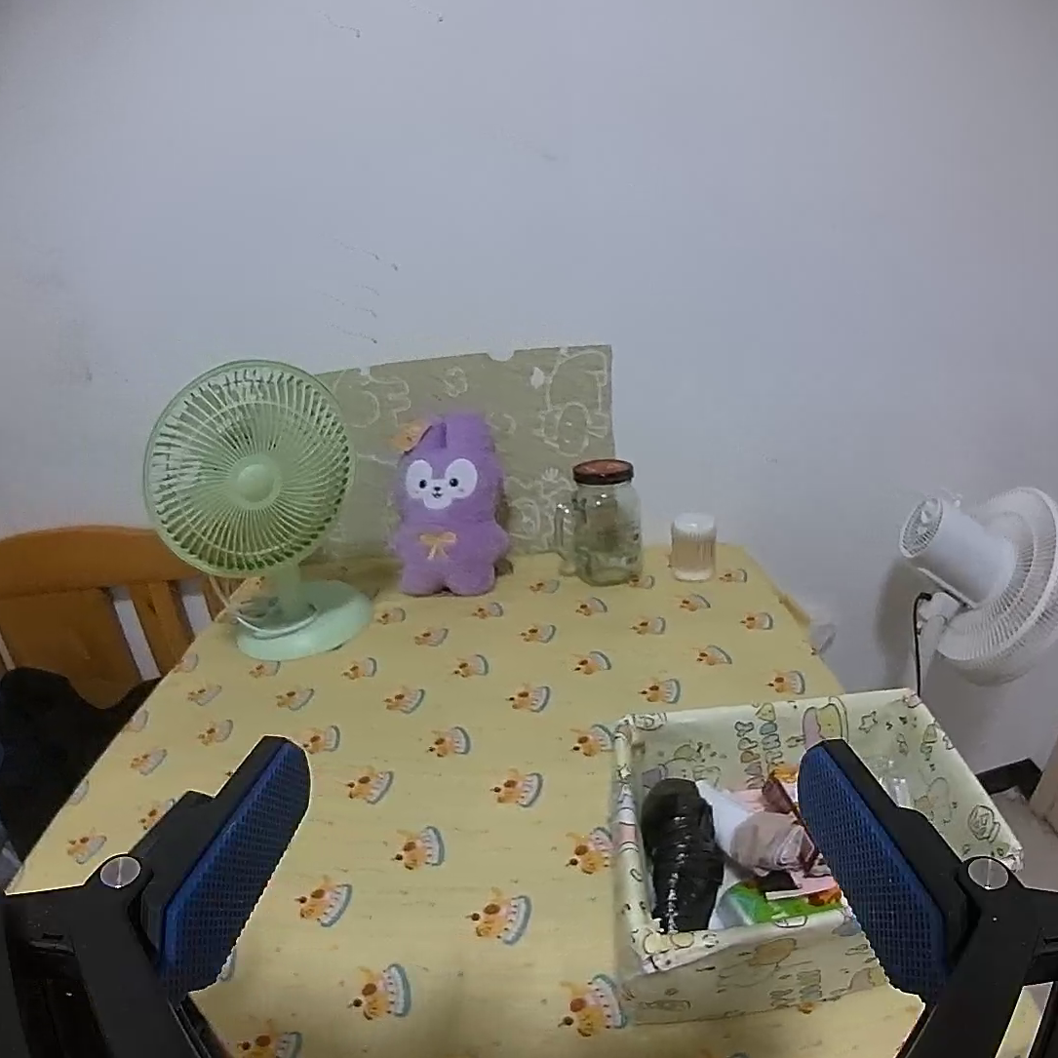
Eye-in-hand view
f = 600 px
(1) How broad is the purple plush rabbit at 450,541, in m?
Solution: 0.123
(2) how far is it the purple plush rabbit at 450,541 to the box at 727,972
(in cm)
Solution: 57.8
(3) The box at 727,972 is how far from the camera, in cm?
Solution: 21.0
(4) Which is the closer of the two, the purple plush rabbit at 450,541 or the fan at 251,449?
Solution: fan
